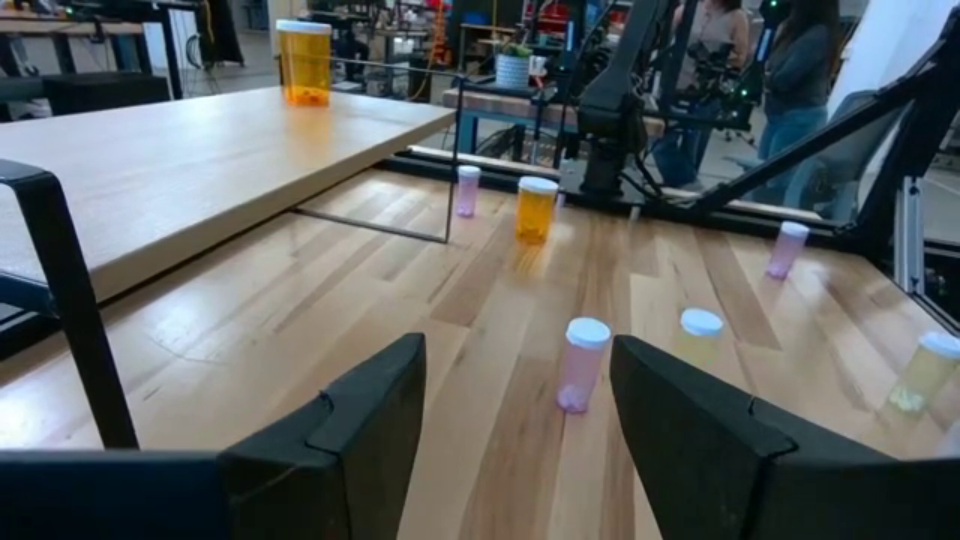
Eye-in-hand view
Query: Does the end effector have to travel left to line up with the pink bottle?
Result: no
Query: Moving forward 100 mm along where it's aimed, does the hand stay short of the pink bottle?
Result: yes
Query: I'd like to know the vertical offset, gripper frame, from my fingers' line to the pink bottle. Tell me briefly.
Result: Around 104 mm down, I think.
